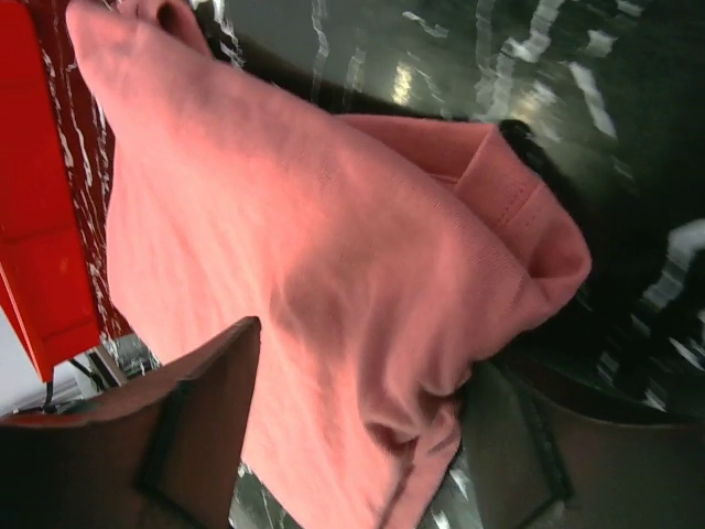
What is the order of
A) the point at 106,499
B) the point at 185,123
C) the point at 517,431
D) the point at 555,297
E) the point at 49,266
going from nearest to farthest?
the point at 106,499 < the point at 517,431 < the point at 555,297 < the point at 185,123 < the point at 49,266

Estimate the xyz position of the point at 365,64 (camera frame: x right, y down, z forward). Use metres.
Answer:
(0.003, -0.067, 0.142)

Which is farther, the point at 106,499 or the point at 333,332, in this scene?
the point at 333,332

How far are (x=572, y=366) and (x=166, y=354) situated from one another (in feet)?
0.72

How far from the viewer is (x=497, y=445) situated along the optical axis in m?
0.09

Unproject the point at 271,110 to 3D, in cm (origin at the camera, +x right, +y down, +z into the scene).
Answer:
(-2.8, -5.2, 14.0)

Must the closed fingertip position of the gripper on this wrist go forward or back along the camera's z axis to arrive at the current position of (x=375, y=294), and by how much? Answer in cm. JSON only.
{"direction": "back", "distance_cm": 2.9}

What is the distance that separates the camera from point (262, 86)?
0.487ft

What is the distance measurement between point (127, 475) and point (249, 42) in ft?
0.56

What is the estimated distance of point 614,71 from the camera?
96mm

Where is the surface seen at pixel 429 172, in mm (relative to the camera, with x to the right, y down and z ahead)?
(21, -28, 126)

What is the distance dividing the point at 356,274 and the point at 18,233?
17.53 inches

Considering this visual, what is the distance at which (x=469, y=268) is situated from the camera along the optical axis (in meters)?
0.10

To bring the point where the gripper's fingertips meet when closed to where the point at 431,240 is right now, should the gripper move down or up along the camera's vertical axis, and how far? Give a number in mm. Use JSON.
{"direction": "up", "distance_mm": 26}

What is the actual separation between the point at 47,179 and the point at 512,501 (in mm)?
494

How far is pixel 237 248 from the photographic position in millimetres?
163

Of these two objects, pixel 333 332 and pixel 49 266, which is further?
pixel 49 266

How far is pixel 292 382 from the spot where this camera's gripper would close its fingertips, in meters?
0.04

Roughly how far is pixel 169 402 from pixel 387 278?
6.2 cm

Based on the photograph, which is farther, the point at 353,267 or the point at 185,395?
the point at 353,267

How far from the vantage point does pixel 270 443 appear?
0.660ft

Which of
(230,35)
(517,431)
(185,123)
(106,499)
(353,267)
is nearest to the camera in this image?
(106,499)

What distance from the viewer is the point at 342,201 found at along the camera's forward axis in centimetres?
12.1

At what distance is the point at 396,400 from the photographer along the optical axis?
121 millimetres

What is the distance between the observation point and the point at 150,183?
0.20 meters

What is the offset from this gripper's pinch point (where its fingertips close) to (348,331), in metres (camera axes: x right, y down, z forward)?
(-0.001, -0.001, -0.018)

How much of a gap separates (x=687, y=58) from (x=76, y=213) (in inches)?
20.48
